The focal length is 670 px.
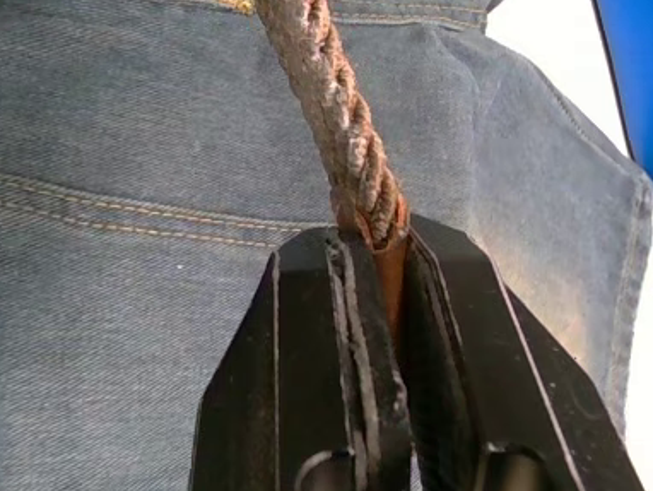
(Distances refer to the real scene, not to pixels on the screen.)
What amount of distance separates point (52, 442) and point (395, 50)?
0.608 feet

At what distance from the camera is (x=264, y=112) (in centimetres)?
22.2

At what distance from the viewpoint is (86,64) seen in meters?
0.187

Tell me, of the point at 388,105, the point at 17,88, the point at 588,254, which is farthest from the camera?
the point at 588,254

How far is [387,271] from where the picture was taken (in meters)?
0.084

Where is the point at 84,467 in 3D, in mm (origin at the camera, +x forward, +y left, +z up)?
(175, 63, -58)

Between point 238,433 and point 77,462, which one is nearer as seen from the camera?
point 238,433

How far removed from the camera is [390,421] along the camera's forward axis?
0.063 meters

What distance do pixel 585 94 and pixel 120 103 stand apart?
1.032ft

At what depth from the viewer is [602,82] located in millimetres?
429

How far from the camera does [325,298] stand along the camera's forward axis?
0.072 meters

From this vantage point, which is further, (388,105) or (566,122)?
(566,122)

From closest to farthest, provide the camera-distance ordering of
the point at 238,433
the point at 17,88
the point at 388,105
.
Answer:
the point at 238,433, the point at 17,88, the point at 388,105

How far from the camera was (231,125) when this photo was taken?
21.5 cm

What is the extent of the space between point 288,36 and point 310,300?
0.038 meters

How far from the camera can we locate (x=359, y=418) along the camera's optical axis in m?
0.063

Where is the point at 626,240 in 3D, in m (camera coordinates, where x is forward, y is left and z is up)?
(0.395, -0.174, 0.003)

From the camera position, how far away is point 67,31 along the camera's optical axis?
0.183 meters

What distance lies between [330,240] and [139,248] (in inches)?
4.78

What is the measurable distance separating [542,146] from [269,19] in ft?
0.953

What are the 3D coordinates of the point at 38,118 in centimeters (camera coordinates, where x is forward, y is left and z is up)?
(17.6, 7.8, 3.4)

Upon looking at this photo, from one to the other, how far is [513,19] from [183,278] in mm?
261

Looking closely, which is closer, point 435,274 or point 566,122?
point 435,274
